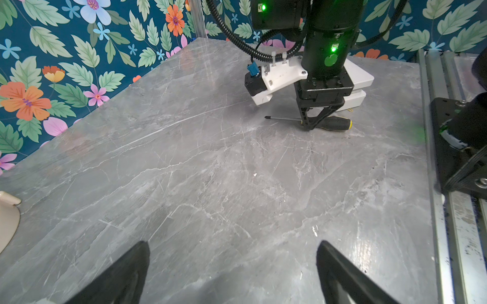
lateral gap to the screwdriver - Right by 7.4 inches
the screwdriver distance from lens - 12.5 inches
